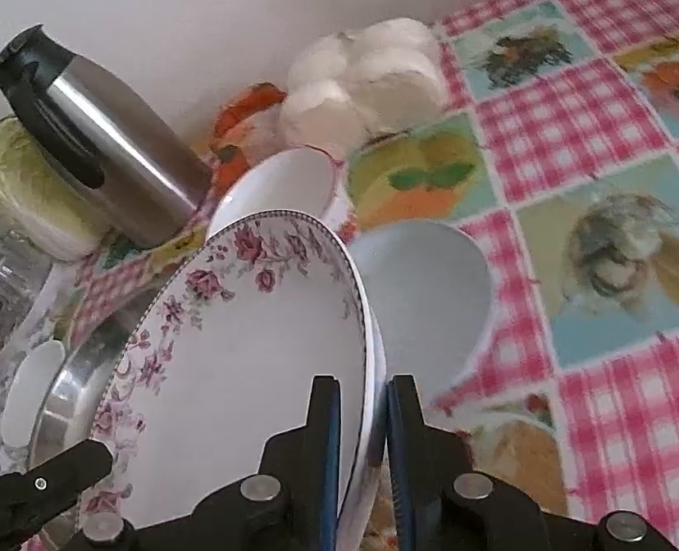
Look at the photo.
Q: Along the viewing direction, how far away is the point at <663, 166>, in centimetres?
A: ~26.4 centimetres
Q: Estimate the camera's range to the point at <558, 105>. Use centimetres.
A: ~33.5 centimetres
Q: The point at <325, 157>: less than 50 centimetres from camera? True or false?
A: True
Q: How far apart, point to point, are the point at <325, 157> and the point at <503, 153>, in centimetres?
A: ~12.8 centimetres
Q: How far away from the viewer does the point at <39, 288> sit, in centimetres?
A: ~64.0 centimetres
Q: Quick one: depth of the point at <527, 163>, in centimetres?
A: ~32.4 centimetres
